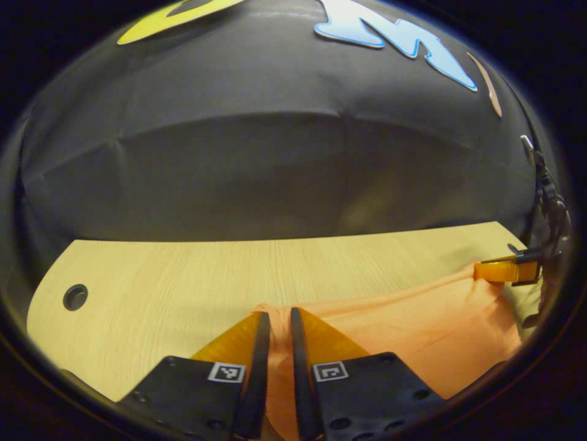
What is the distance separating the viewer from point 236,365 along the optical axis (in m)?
0.059

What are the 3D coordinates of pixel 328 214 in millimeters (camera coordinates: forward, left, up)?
(289, -52, 10)

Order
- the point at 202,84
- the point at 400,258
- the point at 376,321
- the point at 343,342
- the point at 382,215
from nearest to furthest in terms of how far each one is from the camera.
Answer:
the point at 343,342, the point at 376,321, the point at 202,84, the point at 400,258, the point at 382,215

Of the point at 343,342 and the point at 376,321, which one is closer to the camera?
the point at 343,342

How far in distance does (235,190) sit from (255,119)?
0.111 m

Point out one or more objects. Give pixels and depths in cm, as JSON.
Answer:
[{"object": "light wooden table", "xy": [162, 275], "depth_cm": 19.7}, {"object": "orange shirt", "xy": [425, 331], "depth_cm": 12.9}]

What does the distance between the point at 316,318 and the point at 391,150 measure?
0.266 m

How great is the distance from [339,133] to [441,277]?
0.269m

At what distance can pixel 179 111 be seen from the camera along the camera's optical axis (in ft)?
0.623

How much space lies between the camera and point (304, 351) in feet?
0.257

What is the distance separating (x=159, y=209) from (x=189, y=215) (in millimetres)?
53

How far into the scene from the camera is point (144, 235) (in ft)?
0.856

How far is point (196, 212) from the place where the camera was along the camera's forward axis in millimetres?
259

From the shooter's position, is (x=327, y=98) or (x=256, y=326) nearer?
(x=256, y=326)

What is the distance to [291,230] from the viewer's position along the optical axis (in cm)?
29.5

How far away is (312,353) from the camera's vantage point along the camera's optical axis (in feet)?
0.249

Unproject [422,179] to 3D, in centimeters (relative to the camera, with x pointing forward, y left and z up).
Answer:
(28.1, -22.6, 8.1)

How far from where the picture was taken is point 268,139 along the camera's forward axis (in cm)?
22.9
